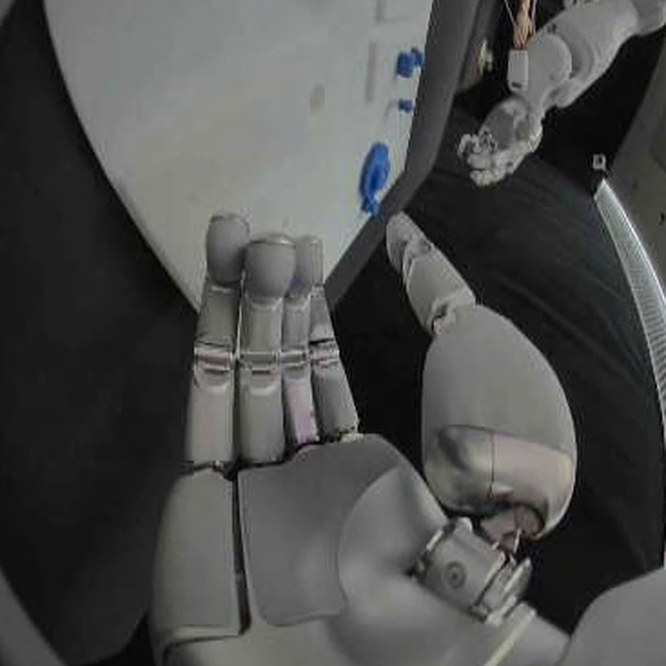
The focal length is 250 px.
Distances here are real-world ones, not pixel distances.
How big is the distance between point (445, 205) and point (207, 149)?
3.793ft

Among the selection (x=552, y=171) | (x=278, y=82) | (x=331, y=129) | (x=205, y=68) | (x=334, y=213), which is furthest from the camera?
(x=552, y=171)

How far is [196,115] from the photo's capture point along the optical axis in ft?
0.284

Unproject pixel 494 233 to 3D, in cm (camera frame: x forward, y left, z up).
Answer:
(94.3, -76.7, 36.9)

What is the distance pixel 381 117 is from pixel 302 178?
5.64 inches

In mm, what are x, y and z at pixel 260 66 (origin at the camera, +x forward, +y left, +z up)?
(96, 44, 113)

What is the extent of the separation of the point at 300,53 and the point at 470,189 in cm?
134.1

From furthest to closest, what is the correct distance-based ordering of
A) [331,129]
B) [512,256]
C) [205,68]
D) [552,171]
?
1. [552,171]
2. [512,256]
3. [331,129]
4. [205,68]

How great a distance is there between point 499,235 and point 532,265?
0.668 ft

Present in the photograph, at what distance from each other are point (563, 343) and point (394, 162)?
95.5 centimetres

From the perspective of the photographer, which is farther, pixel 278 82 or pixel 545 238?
pixel 545 238

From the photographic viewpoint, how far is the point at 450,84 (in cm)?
40.7

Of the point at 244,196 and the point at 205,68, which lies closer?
the point at 205,68

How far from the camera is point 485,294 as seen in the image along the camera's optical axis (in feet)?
2.569

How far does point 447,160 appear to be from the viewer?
3.904ft

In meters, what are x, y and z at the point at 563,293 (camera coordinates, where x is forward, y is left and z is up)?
(0.817, -1.096, 0.119)

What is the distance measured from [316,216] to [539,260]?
124.8 cm

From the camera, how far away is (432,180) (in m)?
1.088

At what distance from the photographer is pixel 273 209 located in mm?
167

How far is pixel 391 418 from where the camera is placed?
573 millimetres

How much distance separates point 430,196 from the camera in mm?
1025

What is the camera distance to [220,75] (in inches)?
3.29

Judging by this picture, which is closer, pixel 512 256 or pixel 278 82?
pixel 278 82
